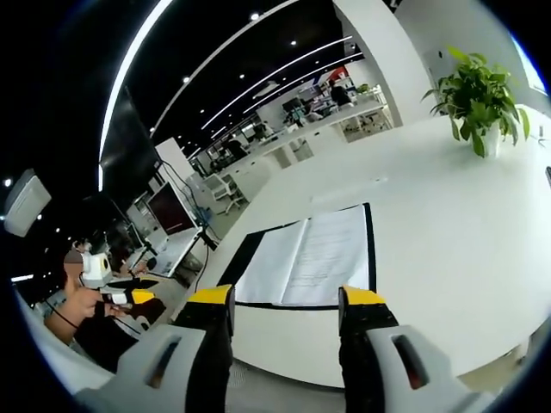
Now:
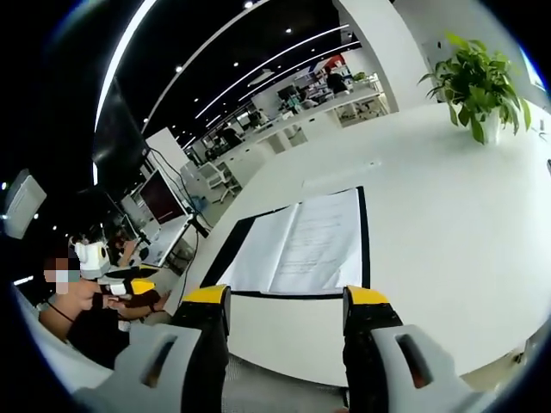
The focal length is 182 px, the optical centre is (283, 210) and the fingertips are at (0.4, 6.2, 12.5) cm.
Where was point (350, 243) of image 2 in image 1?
[358, 257]
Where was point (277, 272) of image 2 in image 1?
[288, 285]
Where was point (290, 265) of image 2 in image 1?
[301, 278]
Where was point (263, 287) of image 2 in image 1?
[275, 299]
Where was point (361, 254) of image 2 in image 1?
[368, 267]
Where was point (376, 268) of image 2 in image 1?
[382, 282]
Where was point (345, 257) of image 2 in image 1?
[354, 271]
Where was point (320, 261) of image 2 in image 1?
[330, 275]
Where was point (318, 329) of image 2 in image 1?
[329, 338]
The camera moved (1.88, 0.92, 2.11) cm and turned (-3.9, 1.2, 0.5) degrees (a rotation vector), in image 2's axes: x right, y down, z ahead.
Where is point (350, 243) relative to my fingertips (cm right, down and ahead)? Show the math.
Same point in image 1: (358, 257)
Lens distortion: small
Corrected for the turn = (358, 257) rotated by (3.9, -1.2, -0.5) degrees = (353, 243)
Parallax in x = 353 - 350 = 3 px, too small to triangulate
Depth ≈ 34.0 cm
Right of the camera ≈ 13.5 cm
Down from the camera ≈ 6.5 cm
From the fingertips = (right, down, depth) - fingertips = (13.5, 6.5, 34.0) - (0.4, 6.2, 12.5) = (13.1, 0.3, 21.5) cm
Would closing now pinch that exact spot? no
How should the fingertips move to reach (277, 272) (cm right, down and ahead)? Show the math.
Same point in image 1: (288, 285)
Lens distortion: small
Corrected for the turn = (288, 285) rotated by (3.9, -1.2, -0.5) degrees = (285, 271)
Parallax in x = 285 - 277 = 8 px, too small to triangulate
Depth ≈ 38.3 cm
Right of the camera ≈ -1.2 cm
Down from the camera ≈ 13.6 cm
From the fingertips = (right, down, depth) - fingertips = (-1.2, 13.6, 38.3) - (0.4, 6.2, 12.5) = (-1.6, 7.4, 25.8) cm
Would closing now pinch that exact spot? no
